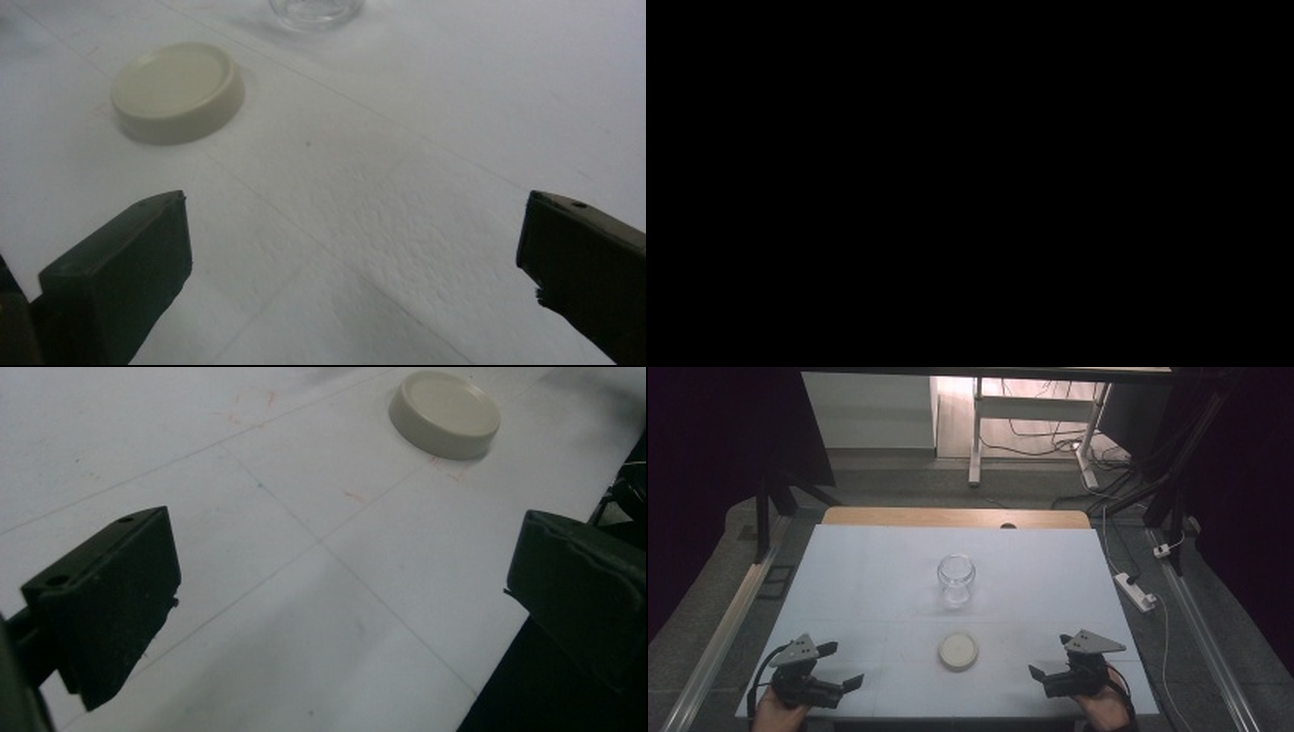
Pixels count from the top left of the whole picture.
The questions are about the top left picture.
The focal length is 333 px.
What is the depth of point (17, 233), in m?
0.18
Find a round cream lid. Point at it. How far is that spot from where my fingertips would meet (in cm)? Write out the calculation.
Where the fingertips would meet: pixel (348, 201), depth ≈ 11.2 cm
Round cream lid: pixel (179, 92), depth ≈ 20.9 cm
Ahead = object depth − fingertip depth = 20.9 − 11.2 = 9.7 cm
Right of the fingertips ≈ -10.0 cm
Down from the fingertips ≈ -6.4 cm
Straight-line distance = √(ahead² + right² + down²) = √(9.7² + (-10.0)² + (-6.4)²) = 15.3 cm
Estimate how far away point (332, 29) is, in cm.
27.7
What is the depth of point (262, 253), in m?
0.16
